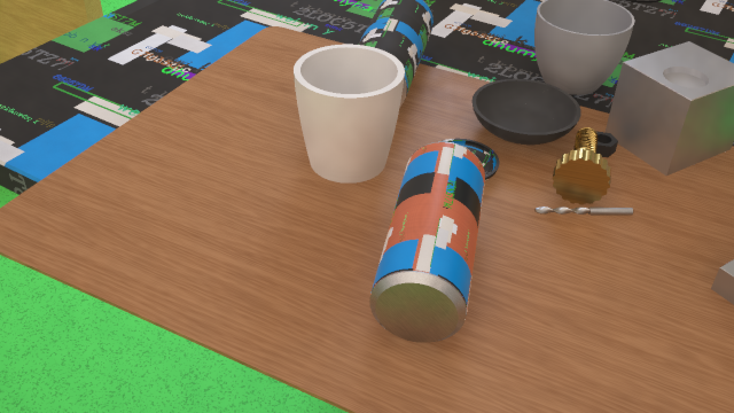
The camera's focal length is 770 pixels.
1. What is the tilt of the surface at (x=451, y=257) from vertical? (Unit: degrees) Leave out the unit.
58
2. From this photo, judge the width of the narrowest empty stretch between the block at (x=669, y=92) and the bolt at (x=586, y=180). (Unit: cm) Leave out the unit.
3.3
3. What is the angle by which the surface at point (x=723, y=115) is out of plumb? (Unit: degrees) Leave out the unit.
0
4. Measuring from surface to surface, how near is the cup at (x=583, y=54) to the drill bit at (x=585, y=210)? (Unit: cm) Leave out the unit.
15.0
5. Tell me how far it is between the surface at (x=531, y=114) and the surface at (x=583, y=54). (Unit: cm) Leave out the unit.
6.2
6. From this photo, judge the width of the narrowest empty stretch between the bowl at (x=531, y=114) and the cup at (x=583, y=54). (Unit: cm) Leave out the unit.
2.2
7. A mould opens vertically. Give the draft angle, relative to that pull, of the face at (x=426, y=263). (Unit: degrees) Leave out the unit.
87
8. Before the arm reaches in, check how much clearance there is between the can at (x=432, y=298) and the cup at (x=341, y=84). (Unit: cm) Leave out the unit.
2.8
